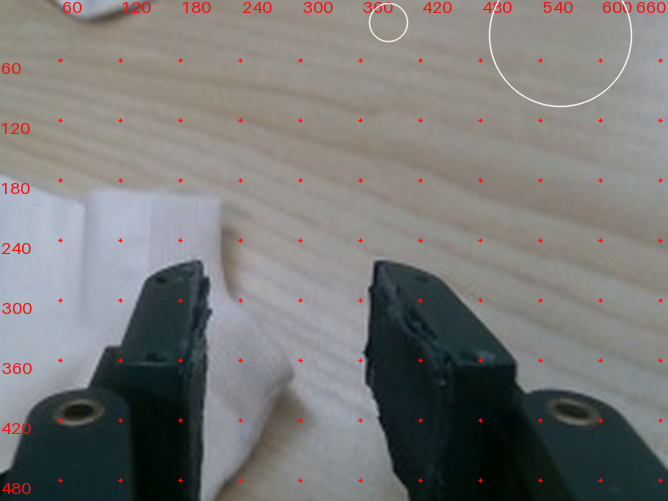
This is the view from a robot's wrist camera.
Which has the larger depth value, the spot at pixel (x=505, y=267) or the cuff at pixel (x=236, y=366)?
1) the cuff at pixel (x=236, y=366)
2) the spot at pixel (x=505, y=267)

2)

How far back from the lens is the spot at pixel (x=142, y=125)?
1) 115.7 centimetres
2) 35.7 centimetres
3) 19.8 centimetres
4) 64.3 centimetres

3)

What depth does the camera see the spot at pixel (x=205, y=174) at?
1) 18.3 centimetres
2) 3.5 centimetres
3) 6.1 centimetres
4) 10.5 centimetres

1)

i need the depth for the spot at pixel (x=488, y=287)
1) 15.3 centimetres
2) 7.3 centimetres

1)

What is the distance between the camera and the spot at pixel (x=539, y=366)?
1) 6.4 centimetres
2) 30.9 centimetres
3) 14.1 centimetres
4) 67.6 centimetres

3)

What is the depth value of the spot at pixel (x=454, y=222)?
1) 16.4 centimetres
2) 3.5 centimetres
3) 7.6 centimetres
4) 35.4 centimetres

1)

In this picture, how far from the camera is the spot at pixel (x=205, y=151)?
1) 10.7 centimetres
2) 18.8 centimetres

2)

